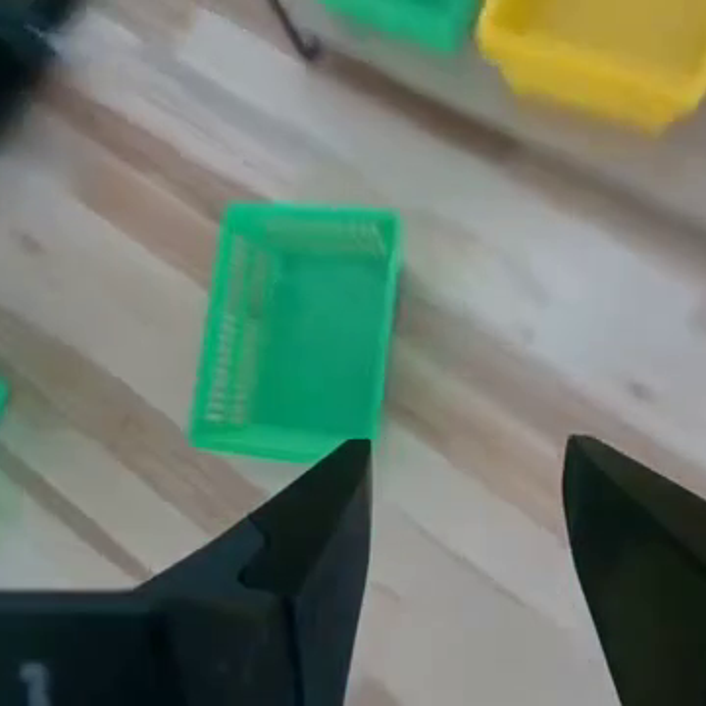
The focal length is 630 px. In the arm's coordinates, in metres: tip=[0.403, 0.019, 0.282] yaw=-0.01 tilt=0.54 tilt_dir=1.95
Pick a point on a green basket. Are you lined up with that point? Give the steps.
Green basket: pixel (297, 326)
Spot straight below the gripper: (533, 450)
Gap right in the image ≈ -0.153 m
Gap up in the image ≈ 0.080 m
Image right, in the arm's axes = (cos(yaw), sin(yaw)) = (cos(-0.01), sin(-0.01)) = (1.000, -0.010)
Image up, in the arm's axes = (-sin(yaw), cos(yaw)) = (0.010, 1.000)
Move = gap right × image right + gap up × image up = -0.153 × (1.000, -0.010) + 0.080 × (0.010, 1.000) = (-0.152, 0.082) m
New position = tip + move = (0.403, 0.019) + (-0.152, 0.082) = (0.251, 0.101) m
Length of the move = √((-0.152)² + 0.082²) = 0.173 m
Lined up (within 0.02 m)? 0.173 ≥ 0.02, so no
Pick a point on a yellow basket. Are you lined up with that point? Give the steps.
Yellow basket: pixel (620, 40)
Spot straight below the gripper: (533, 450)
Gap right in the image ≈ 0.056 m
Gap up in the image ≈ 0.233 m
Image right, in the arm's axes = (cos(yaw), sin(yaw)) = (cos(-0.01), sin(-0.01)) = (1.000, -0.010)
Image up, in the arm's axes = (-sin(yaw), cos(yaw)) = (0.010, 1.000)
Move = gap right × image right + gap up × image up = 0.056 × (1.000, -0.010) + 0.233 × (0.010, 1.000) = (0.058, 0.232) m
New position = tip + move = (0.403, 0.019) + (0.058, 0.232) = (0.461, 0.251) m
Length of the move = √(0.058² + 0.232²) = 0.239 m
Lined up (within 0.02 m)? 0.239 ≥ 0.02, so no
